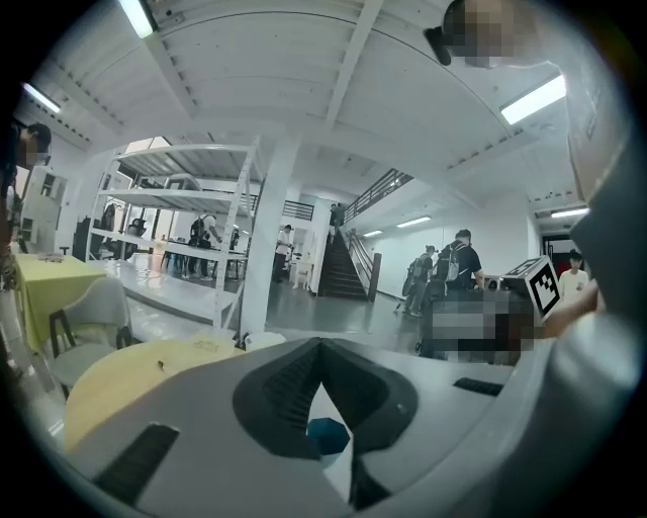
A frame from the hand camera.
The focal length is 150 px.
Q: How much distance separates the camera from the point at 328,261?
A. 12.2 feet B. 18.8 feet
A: A
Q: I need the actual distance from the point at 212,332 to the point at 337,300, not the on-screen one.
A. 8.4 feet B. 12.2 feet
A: A
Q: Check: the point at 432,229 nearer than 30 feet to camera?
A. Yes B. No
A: A
